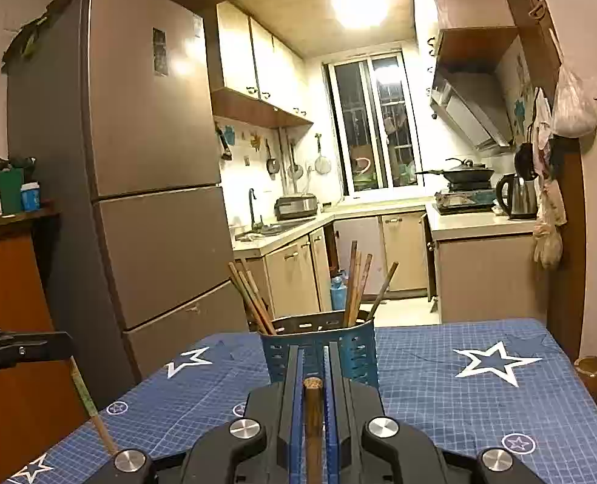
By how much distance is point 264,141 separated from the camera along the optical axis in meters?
3.28

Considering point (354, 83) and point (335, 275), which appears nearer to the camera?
point (335, 275)

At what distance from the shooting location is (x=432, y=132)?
10.480 feet

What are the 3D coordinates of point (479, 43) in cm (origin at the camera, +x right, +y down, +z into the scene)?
(87.7, -98.8, 149.4)

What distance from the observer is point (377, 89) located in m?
3.37

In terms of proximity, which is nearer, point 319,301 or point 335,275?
point 319,301

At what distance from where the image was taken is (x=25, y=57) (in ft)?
3.14

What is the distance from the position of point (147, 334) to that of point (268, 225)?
1.90 metres

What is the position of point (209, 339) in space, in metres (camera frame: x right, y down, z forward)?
(-0.222, 0.240, 0.884)

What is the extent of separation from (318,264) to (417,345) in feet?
6.32

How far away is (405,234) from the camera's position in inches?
115.24

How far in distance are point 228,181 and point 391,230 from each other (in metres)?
1.34

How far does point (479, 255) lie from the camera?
57.56 inches

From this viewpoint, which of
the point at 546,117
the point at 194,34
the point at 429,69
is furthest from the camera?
the point at 429,69

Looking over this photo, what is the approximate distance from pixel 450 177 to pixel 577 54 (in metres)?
1.15

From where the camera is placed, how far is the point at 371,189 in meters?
3.57

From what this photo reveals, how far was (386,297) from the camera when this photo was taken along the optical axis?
10.335ft
